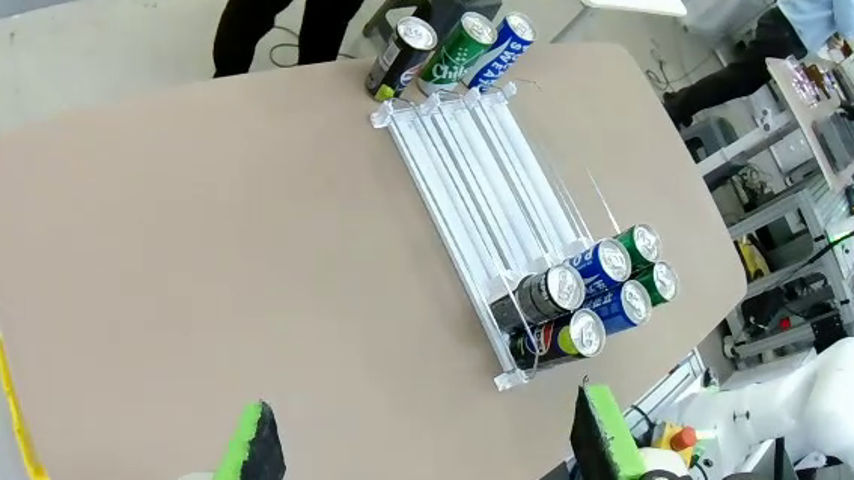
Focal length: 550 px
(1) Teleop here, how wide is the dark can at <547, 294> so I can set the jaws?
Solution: 0.054 m.
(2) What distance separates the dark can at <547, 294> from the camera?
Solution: 0.548 m.
